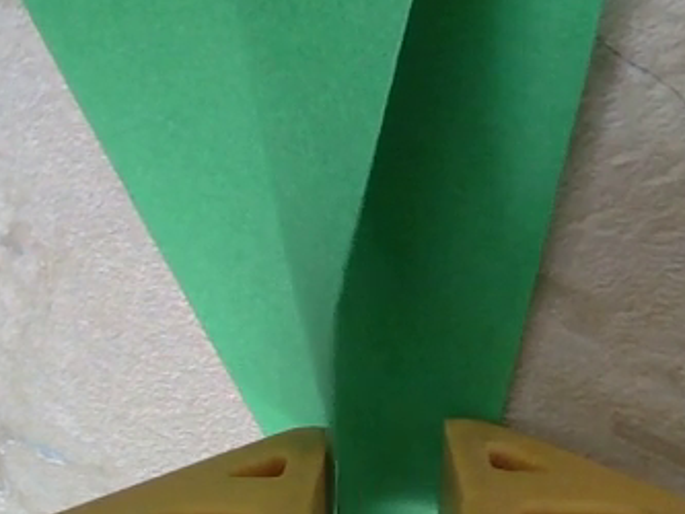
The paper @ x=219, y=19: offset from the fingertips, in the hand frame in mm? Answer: left: 20 mm / up: 47 mm / forward: 19 mm
